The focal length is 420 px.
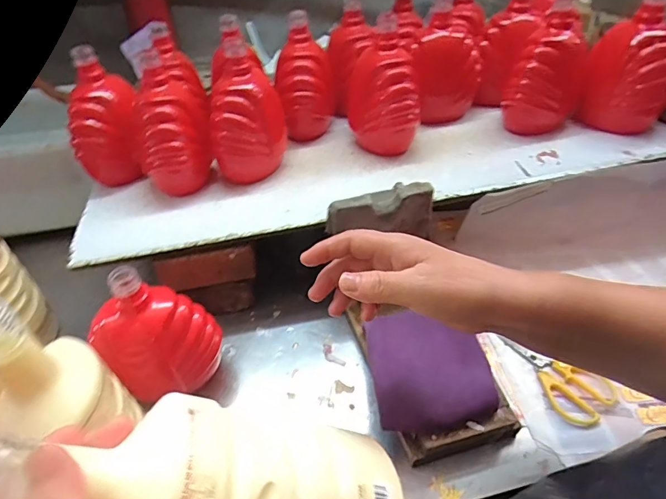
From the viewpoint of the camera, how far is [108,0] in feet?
2.429

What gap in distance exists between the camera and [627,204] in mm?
613

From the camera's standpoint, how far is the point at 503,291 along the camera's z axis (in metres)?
0.291

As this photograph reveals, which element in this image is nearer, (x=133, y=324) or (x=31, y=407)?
(x=31, y=407)

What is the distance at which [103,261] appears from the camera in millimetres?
463

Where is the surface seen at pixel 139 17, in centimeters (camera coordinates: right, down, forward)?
(-35.7, -42.8, 77.8)

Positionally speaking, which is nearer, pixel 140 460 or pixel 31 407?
pixel 140 460

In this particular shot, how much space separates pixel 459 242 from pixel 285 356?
305mm

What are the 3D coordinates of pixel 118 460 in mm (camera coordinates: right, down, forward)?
(-101, 100, 192)

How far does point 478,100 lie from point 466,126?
10.0 centimetres

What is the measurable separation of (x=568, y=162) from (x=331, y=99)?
0.340 m

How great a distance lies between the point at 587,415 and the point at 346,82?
0.519 meters

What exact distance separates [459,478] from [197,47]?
0.905 meters

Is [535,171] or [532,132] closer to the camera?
[535,171]

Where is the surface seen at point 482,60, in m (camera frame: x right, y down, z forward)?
(0.247, -0.314, 0.725)

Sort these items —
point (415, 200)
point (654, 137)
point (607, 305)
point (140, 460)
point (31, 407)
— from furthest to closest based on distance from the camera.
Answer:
point (654, 137), point (415, 200), point (607, 305), point (31, 407), point (140, 460)

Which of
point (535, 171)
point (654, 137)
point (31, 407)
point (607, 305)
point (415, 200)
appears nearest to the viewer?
point (31, 407)

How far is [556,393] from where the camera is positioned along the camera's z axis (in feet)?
1.526

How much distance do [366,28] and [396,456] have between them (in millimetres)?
594

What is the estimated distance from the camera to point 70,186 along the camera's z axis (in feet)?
1.994

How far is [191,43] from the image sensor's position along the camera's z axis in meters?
0.887

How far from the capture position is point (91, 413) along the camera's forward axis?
0.289 metres

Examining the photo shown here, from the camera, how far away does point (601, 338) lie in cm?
31.3
